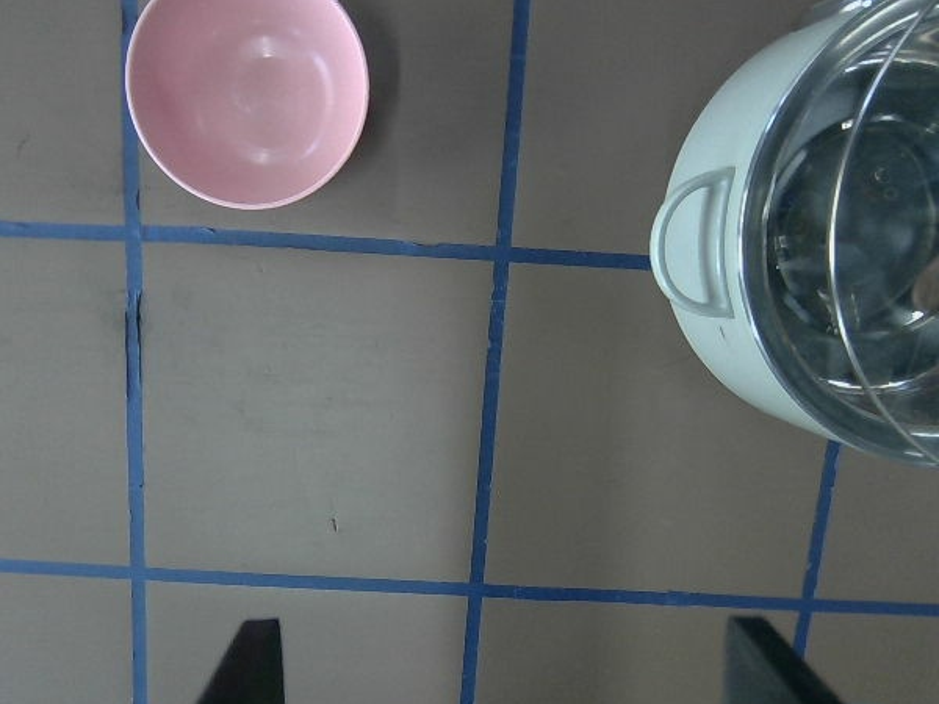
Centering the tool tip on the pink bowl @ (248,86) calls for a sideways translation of 0.132 meters to the left.
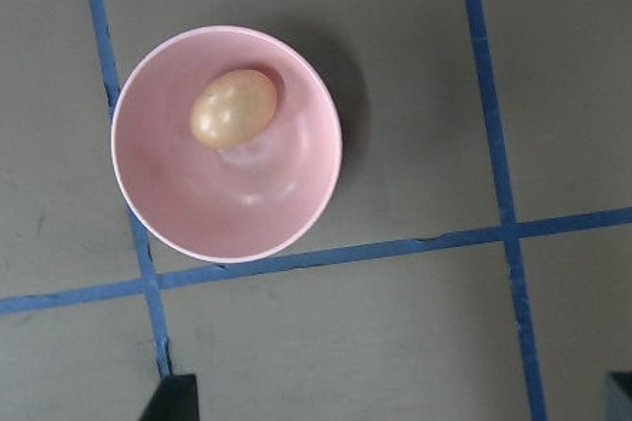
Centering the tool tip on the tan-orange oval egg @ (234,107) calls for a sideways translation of 0.078 meters to the left.
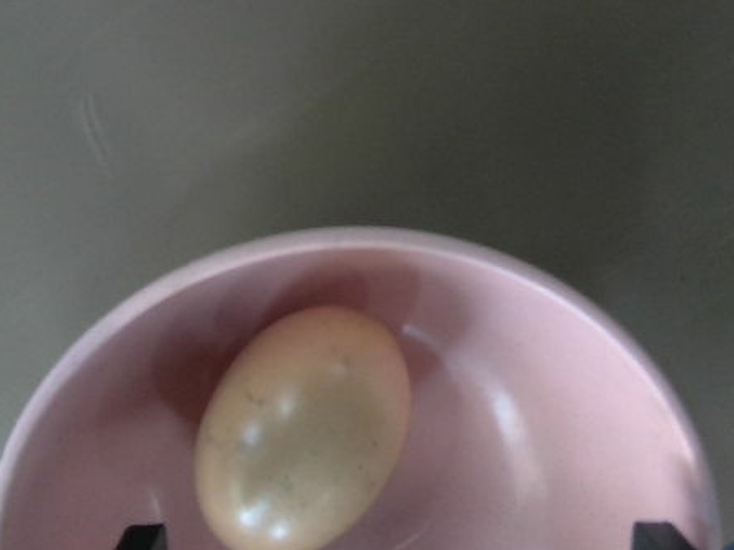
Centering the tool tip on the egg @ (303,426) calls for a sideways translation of 0.019 meters to the left.
